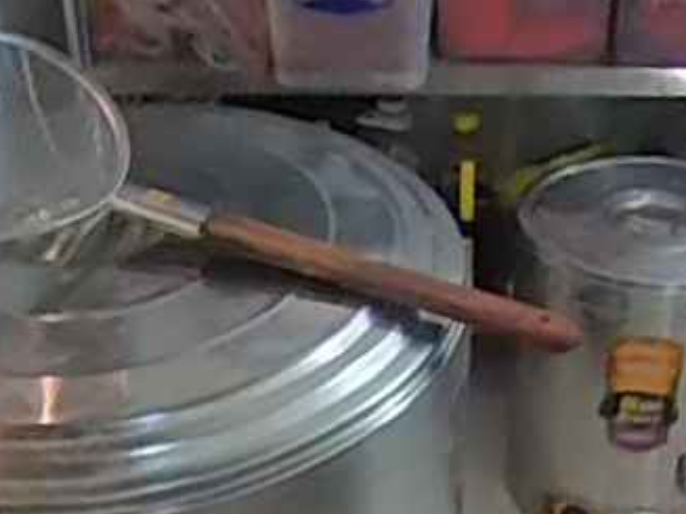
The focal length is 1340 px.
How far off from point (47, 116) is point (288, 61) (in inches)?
32.05

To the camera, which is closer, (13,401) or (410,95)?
(13,401)

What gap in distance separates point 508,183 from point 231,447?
1.292 meters

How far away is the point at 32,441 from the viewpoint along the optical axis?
849 mm

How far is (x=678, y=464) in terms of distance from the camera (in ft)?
5.955

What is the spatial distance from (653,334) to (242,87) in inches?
26.59

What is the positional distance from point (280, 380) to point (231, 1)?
1052 millimetres

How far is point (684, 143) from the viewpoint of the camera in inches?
76.03

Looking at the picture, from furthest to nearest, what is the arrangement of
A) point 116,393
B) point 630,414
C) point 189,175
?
point 630,414, point 189,175, point 116,393

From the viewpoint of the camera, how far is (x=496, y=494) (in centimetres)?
183.2

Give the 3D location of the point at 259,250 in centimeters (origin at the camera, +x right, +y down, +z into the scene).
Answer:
(-6.2, -0.5, 99.0)

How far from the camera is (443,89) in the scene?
194.0cm

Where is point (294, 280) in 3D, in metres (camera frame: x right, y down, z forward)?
(-0.035, 0.017, 0.979)

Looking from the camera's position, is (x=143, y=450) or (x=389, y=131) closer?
(x=143, y=450)

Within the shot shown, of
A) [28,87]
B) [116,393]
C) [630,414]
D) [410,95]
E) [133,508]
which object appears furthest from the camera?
[410,95]

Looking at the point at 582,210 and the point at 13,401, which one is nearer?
the point at 13,401

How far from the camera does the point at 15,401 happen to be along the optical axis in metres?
0.966

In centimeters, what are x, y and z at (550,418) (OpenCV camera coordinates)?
(27.1, 21.2, 178.3)

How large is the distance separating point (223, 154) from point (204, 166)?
0.031 metres

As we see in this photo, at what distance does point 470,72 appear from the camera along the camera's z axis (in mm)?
1909

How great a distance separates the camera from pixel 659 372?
173.2 cm

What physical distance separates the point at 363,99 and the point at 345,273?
102.1 cm

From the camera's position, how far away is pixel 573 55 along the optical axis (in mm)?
1876
